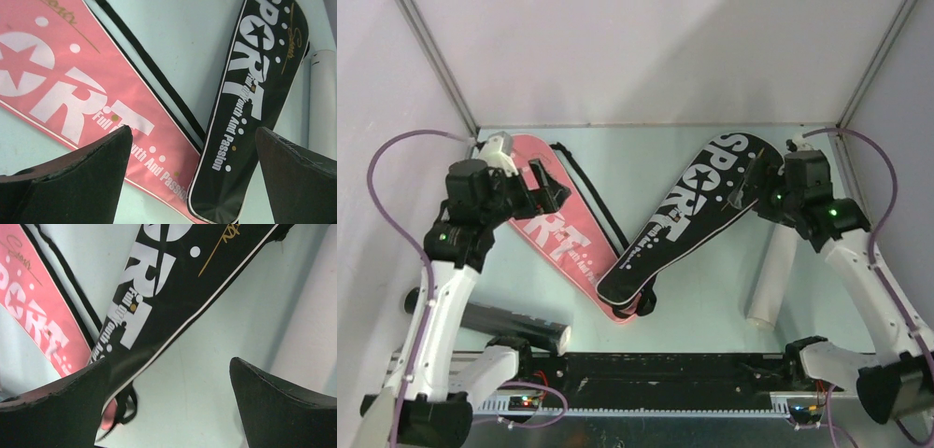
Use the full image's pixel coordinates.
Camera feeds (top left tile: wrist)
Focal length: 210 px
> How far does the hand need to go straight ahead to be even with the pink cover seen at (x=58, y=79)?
It's 16.7 cm.
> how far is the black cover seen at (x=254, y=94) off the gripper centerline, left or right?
It comes to 13.1 cm right.
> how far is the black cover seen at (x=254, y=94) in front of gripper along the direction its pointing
23.1 cm along the approach axis.
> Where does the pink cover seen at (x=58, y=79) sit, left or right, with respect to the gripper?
Should be left.
